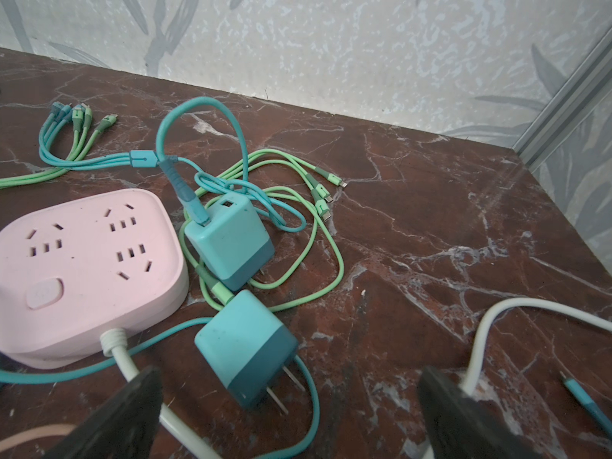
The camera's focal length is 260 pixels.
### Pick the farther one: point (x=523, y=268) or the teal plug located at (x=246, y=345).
point (x=523, y=268)

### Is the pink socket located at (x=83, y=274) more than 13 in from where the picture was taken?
no

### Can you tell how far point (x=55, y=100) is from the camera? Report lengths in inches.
11.5

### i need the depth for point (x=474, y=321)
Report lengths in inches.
8.2

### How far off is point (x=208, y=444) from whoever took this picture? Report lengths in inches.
5.1

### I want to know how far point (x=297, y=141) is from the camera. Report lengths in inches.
12.8

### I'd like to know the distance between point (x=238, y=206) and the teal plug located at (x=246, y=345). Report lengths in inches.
2.9

